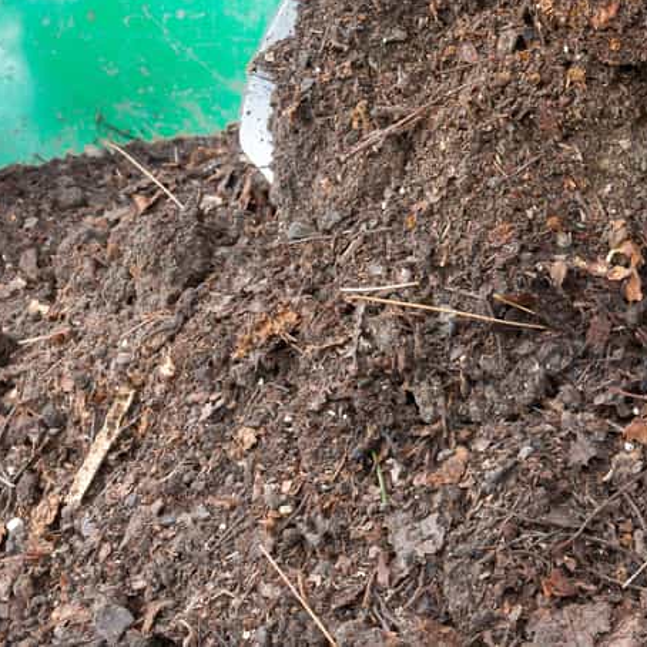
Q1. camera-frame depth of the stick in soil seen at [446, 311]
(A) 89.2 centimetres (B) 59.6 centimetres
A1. A

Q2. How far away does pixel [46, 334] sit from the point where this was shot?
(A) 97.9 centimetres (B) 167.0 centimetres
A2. A

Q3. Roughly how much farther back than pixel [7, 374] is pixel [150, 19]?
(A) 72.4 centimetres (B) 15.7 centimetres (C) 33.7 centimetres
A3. B

